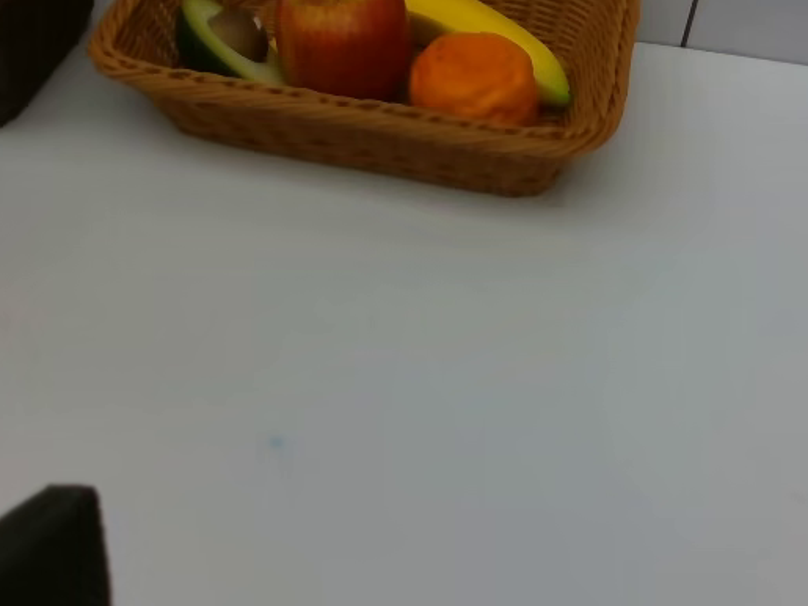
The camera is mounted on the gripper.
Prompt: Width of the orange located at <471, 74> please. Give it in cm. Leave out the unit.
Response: 7.0

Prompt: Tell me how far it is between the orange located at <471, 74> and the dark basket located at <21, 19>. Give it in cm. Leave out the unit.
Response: 25.6

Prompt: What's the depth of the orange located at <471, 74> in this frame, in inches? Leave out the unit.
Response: 20.7

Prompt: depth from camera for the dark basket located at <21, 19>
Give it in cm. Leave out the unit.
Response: 53.8

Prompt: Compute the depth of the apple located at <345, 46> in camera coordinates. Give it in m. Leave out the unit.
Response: 0.528

